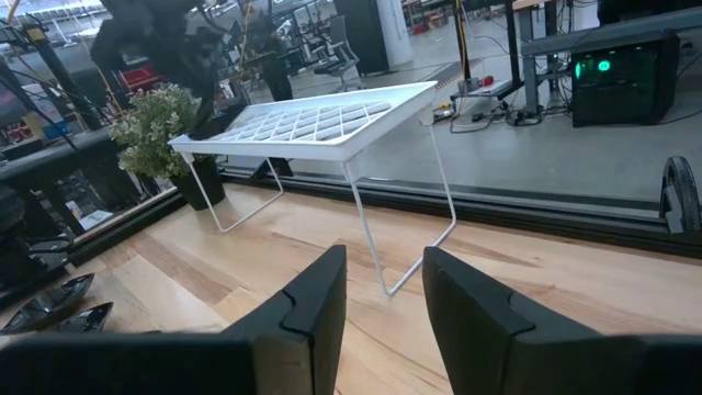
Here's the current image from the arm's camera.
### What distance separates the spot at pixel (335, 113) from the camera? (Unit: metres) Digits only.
0.37

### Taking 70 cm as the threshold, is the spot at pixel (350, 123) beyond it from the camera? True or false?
false

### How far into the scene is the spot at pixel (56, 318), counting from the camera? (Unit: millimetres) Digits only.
446

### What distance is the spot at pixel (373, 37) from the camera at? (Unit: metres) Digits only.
3.69

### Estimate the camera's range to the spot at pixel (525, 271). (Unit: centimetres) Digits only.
30

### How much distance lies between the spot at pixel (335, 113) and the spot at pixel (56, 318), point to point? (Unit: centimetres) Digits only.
44

